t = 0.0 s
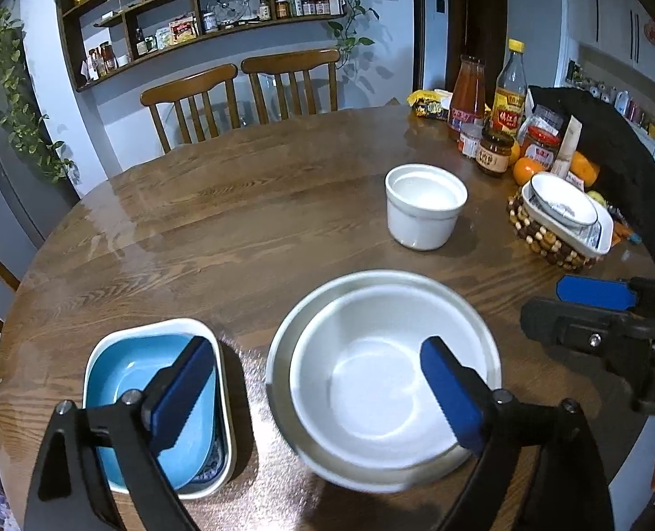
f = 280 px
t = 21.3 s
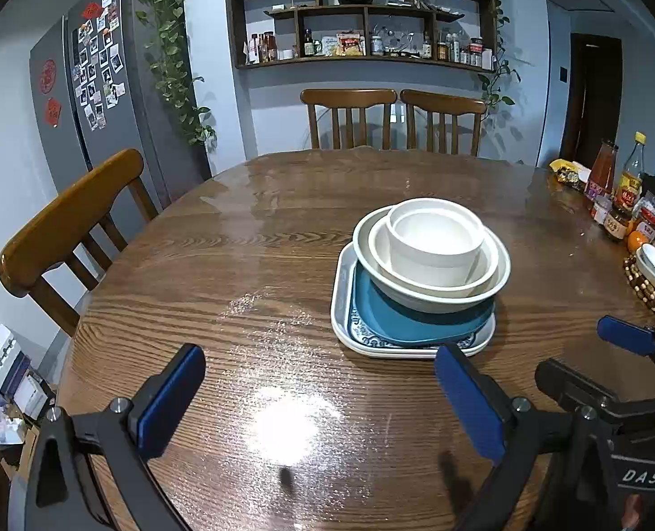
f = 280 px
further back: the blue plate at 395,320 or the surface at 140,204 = surface at 140,204
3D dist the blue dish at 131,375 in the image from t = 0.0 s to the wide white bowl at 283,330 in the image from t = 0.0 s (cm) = 15.5
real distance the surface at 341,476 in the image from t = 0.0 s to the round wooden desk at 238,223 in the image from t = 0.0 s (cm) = 29.7
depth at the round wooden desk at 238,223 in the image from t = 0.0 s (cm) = 32.8
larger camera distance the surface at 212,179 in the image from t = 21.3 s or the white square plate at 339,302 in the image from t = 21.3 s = surface at 212,179 in the image from t = 21.3 s
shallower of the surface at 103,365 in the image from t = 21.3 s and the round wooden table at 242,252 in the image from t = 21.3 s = surface at 103,365 in the image from t = 21.3 s
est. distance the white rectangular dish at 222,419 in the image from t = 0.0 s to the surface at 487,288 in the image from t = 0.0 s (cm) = 26.0
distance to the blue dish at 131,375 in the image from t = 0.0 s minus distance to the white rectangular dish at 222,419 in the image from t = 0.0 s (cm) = 2.4
